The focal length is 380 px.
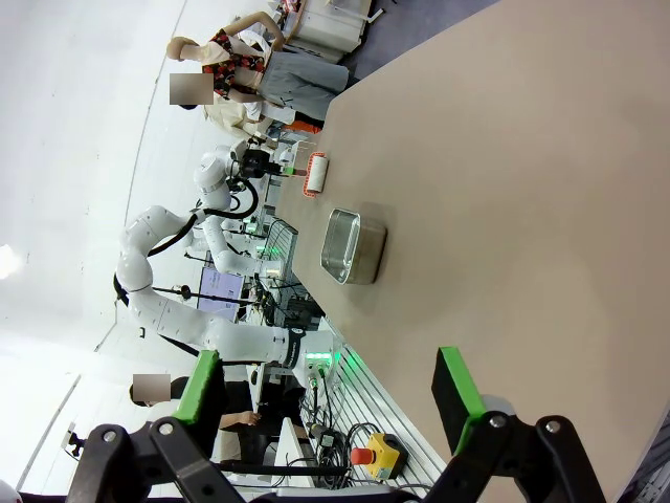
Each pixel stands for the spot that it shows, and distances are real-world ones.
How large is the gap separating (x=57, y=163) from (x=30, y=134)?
57.9 cm

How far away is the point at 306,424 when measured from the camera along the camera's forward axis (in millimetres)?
1236

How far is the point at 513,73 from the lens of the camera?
1.282 ft

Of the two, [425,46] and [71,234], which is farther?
[71,234]

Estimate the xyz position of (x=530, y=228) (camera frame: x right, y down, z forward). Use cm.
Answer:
(19.5, -3.0, 34.6)

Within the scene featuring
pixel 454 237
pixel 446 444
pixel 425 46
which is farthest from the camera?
pixel 425 46

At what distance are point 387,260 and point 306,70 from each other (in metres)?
2.000

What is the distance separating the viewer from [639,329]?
21.6 cm

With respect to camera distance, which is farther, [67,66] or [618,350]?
[67,66]

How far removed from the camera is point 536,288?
327 millimetres

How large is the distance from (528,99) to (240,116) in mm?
3273

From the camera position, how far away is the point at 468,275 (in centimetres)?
42.9

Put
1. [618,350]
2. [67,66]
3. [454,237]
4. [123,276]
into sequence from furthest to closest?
[67,66], [123,276], [454,237], [618,350]

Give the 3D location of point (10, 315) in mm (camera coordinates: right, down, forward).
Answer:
(-4006, 699, 3403)

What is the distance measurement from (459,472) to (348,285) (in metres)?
0.698

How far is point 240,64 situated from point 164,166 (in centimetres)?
259.6

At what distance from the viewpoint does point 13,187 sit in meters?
3.319

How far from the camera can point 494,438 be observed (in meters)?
0.088

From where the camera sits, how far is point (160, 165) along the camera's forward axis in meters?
4.090

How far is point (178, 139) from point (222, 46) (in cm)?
254.5

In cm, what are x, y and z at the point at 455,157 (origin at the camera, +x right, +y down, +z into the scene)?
(16.5, -13.9, 49.1)

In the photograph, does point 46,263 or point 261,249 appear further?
point 46,263

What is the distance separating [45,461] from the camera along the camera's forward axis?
204.5 centimetres
